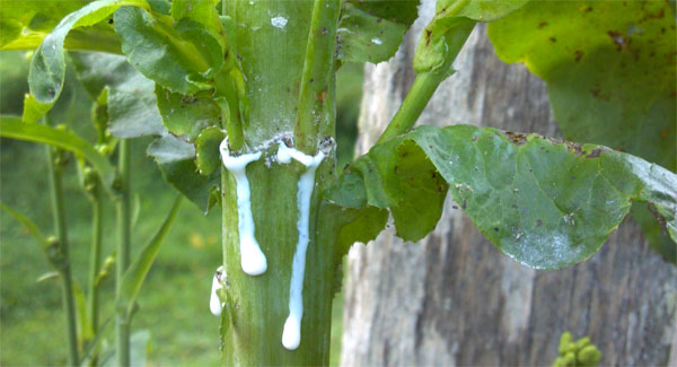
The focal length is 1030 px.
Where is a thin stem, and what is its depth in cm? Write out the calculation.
Location: (413, 104)
Edge pixels: (377, 142), (437, 72)
Apparent span = sqrt((437 - 377)**2 + (142 - 72)**2) = 92 px
Physical span ~ 2.5 cm
Depth = focal length * physical span / apparent span = 1030 * 2.5 / 92 = 28.0 cm
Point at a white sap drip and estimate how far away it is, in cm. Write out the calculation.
Location: (302, 244)
Edge pixels: (293, 348), (302, 154)
Apparent span = sqrt((302 - 293)**2 + (348 - 154)**2) = 194 px
Physical span ~ 5.3 cm
Depth = focal length * physical span / apparent span = 1030 * 5.3 / 194 = 28.1 cm
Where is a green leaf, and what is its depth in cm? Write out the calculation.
Location: (515, 190)
Edge pixels: (345, 173), (674, 207)
Apparent span = sqrt((674 - 345)**2 + (207 - 173)**2) = 331 px
Physical span ~ 8.8 cm
Depth = focal length * physical span / apparent span = 1030 * 8.8 / 331 = 27.4 cm
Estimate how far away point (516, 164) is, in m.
0.277
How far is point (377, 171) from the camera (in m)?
0.277
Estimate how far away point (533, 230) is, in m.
0.270
